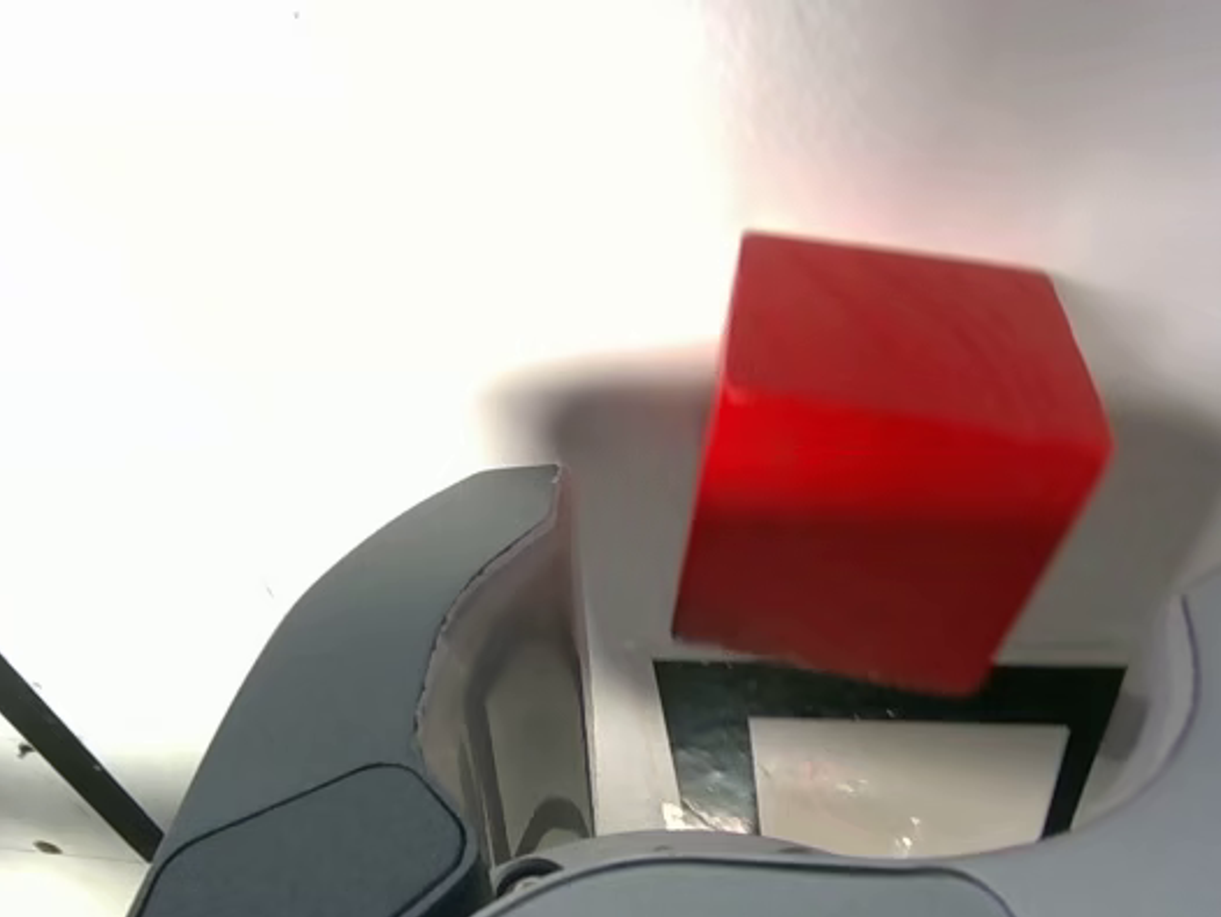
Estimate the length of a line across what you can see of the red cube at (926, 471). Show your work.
Real size ≈ 4.0 cm
Opposite edges: (707, 430), (1088, 502)
Size in the image = sqrt((1088 - 707)^2 + (502 - 430)^2) = 388 px
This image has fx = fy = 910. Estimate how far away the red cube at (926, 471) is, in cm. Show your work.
Depth = focal length * real size / size in the image = 910 * 4.0 / 388 = 9.4 cm
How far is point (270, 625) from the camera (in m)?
0.20
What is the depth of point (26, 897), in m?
0.35
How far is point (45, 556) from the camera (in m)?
0.20
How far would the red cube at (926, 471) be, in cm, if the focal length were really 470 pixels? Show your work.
Depth = focal length * real size / size in the image = 470 * 4.0 / 388 = 4.8 cm
